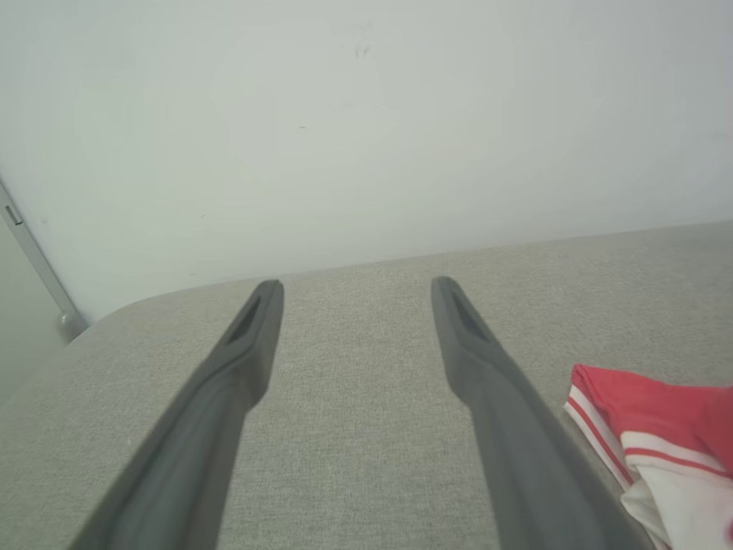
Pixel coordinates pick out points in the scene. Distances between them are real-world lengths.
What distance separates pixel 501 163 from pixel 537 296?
31.8cm

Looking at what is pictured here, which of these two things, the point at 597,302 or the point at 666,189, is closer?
the point at 597,302

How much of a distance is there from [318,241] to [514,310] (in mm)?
416

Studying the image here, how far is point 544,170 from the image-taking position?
0.59 meters

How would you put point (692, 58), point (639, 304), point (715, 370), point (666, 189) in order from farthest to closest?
point (666, 189) > point (692, 58) > point (639, 304) > point (715, 370)

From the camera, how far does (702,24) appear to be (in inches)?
18.85

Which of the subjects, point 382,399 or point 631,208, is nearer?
point 382,399

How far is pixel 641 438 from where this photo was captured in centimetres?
18.6

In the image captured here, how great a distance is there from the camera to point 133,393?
0.33m

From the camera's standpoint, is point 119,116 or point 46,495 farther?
point 119,116

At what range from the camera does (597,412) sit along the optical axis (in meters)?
0.22

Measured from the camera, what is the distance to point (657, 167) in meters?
0.58

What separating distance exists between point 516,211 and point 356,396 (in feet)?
1.58

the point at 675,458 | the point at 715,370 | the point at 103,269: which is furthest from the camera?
the point at 103,269

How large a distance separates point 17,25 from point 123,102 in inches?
7.19

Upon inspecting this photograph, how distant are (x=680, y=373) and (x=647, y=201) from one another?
49.1 centimetres

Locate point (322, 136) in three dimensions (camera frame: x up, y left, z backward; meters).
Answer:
(0.221, 0.069, -0.587)

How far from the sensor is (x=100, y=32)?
528 millimetres

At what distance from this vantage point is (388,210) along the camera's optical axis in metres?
0.64

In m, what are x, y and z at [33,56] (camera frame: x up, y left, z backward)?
(0.337, 0.514, -0.546)

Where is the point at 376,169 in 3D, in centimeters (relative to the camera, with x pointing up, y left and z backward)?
(17.3, -1.8, -60.7)

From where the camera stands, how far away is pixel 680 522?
0.528ft

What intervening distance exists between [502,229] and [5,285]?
34.91 inches
